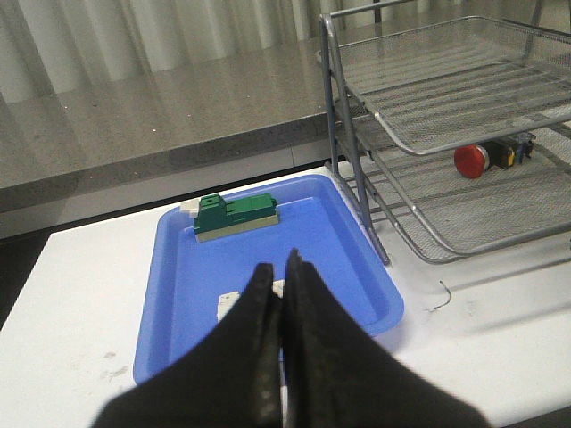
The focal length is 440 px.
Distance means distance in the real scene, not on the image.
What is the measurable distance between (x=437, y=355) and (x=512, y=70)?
361 millimetres

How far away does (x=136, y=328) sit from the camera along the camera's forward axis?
1.602ft

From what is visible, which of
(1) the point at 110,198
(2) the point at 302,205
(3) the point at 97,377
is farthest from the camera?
(1) the point at 110,198

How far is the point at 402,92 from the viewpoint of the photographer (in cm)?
56.0

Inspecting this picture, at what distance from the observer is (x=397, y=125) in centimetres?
47.2

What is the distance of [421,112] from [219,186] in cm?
36.8

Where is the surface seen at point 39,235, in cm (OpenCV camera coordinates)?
(-40.1, 6.5, 72.3)

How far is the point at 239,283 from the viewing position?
0.517 m

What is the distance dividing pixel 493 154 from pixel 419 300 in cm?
26.3

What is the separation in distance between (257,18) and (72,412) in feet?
3.393

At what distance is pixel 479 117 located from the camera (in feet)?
1.512

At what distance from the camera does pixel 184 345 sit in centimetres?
45.0

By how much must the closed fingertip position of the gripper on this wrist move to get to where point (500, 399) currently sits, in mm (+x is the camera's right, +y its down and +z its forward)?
(169, 126, 231)

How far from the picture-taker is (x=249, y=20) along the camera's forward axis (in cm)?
118.2

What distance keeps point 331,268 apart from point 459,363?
0.561 ft

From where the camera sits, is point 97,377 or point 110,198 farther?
point 110,198

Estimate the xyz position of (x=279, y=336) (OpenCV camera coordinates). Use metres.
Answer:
(-0.001, 0.030, 0.093)

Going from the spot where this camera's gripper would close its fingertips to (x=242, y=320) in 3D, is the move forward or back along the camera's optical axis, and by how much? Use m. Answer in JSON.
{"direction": "back", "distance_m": 0.036}

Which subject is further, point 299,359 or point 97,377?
point 97,377

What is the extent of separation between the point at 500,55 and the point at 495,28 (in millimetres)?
56

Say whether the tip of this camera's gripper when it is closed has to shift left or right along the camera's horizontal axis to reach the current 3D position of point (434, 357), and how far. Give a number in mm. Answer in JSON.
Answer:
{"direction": "right", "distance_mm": 132}

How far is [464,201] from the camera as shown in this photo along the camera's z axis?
22.20 inches

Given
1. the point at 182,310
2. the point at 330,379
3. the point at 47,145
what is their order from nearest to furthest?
1. the point at 330,379
2. the point at 182,310
3. the point at 47,145

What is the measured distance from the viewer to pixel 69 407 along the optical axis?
41.4 cm

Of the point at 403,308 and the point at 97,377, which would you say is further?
the point at 97,377

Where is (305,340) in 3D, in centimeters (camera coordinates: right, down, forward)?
(0.3, 2.5, 7.7)

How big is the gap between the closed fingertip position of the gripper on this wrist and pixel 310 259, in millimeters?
421
